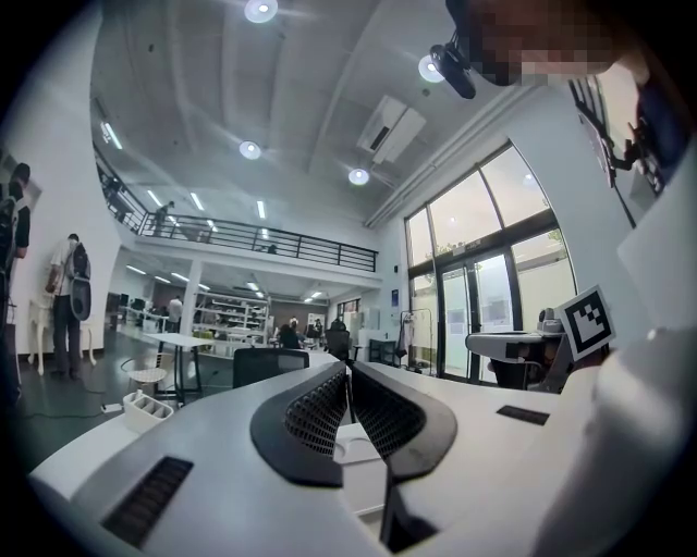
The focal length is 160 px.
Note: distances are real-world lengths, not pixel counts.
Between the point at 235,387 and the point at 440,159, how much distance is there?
477.4 cm

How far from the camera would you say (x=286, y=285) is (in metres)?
4.806

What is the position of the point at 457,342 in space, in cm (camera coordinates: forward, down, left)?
(282.2, 124.7, -224.1)

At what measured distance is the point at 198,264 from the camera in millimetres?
3260

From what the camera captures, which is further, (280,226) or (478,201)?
(280,226)

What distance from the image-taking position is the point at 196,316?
335.5cm

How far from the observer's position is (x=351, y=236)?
5.038m

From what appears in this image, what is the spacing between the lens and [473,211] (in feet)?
9.038

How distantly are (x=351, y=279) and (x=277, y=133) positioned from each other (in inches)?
172.50

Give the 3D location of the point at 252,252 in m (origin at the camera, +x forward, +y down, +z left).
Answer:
(3.745, -0.688, 2.355)

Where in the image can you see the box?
[359,448]

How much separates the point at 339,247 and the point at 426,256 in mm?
2432

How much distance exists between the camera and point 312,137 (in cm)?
333.1

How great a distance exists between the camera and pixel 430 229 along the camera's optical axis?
3.767 m

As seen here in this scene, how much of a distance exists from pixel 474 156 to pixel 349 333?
15.231ft

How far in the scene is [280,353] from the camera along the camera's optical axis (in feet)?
3.162

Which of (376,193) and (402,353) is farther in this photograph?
(376,193)

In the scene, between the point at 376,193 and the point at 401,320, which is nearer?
the point at 401,320
